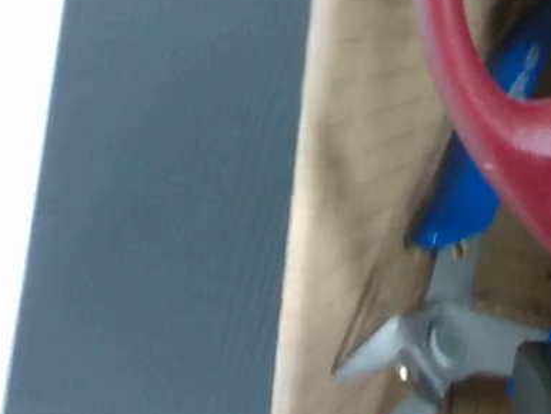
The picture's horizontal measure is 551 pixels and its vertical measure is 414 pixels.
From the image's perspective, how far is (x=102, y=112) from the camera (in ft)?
1.076

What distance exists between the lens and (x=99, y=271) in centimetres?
34.9

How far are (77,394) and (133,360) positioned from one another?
0.038m

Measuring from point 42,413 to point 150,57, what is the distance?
0.566 feet

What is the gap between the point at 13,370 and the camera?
15.24 inches

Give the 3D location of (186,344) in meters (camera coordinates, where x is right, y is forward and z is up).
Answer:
(-0.035, 0.335, -0.054)

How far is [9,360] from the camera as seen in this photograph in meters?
0.387

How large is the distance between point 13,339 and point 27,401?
1.16 inches

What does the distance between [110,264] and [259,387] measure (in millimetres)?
78

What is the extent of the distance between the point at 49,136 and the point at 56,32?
4.1 centimetres

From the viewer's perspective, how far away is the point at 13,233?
1.208ft

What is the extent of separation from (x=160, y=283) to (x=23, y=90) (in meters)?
0.094

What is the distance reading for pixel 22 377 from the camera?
1.263ft

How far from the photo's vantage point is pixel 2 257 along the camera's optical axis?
1.227ft

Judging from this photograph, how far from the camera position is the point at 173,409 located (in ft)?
1.134

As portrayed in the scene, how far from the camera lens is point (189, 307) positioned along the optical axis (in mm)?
330

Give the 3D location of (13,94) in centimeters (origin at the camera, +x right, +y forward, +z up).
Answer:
(-10.4, 34.7, 4.4)

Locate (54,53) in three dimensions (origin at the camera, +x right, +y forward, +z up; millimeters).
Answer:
(-84, 332, 58)
